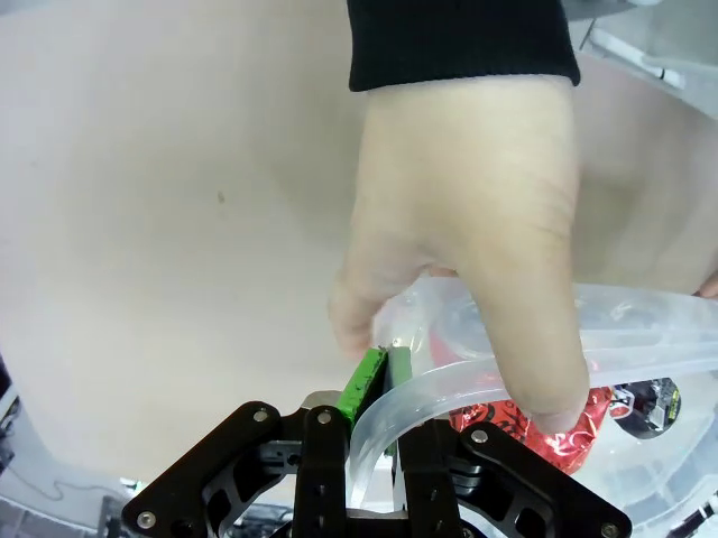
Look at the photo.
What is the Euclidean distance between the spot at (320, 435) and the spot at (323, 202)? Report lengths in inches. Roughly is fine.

9 in

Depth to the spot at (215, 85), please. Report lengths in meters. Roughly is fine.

0.27 m

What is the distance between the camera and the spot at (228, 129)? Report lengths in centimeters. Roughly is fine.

28 cm

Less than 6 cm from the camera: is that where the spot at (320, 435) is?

no

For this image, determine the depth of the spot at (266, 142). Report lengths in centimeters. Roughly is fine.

29 cm

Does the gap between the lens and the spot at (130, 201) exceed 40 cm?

no

